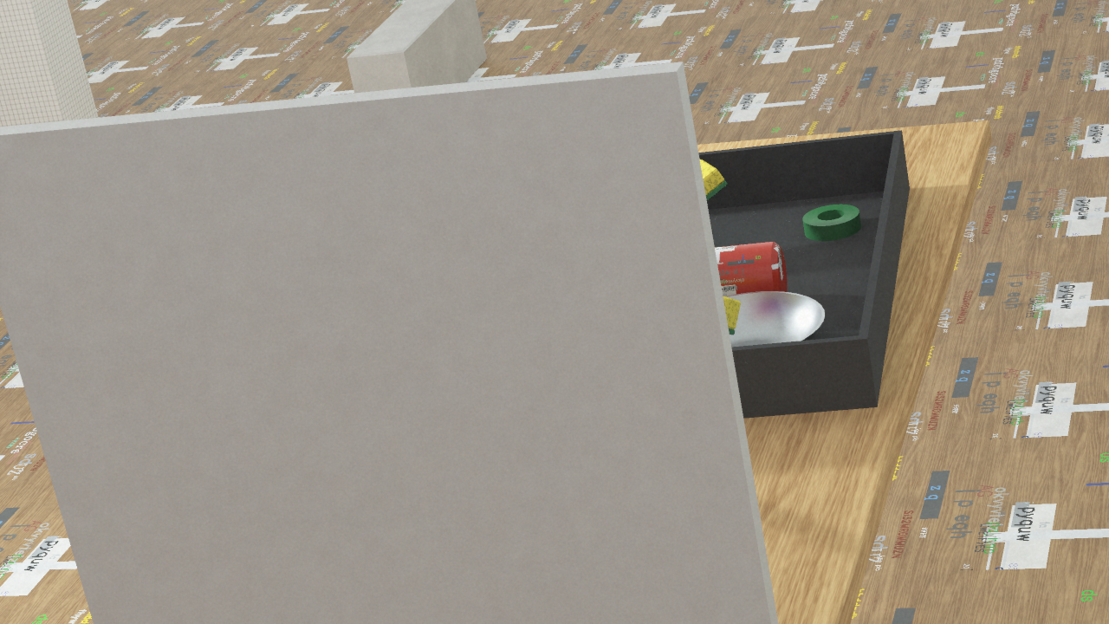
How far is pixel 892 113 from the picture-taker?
519.7 cm

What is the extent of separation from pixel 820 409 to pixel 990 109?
2827 mm

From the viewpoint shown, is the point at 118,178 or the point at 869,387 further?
the point at 869,387

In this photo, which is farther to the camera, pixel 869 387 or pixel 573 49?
pixel 573 49

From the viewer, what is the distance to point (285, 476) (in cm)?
181.7

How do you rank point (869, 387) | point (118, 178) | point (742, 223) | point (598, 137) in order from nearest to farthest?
1. point (598, 137)
2. point (118, 178)
3. point (869, 387)
4. point (742, 223)

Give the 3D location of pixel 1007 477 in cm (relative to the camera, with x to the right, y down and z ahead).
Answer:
(67.3, 24.7, 359.3)

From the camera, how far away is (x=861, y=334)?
2375 mm

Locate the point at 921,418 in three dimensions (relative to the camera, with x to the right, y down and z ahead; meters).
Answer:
(0.581, 0.168, 3.827)

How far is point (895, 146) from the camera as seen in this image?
2.853 m

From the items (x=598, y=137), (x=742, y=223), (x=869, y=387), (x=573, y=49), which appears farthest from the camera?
(x=573, y=49)

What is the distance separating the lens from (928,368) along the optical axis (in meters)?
3.990

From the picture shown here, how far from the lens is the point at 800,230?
285.6 centimetres

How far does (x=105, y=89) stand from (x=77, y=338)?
486.0 centimetres

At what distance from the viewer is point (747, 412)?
242.0 cm

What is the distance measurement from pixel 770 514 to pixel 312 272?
0.651 m

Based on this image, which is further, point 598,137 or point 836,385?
point 836,385

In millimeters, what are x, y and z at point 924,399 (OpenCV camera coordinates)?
(595, 141, 3885)

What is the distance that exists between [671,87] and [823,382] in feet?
2.747

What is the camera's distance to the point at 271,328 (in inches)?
69.52

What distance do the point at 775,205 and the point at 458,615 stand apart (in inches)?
48.18

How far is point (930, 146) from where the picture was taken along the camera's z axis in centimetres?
304.8

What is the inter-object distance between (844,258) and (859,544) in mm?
667
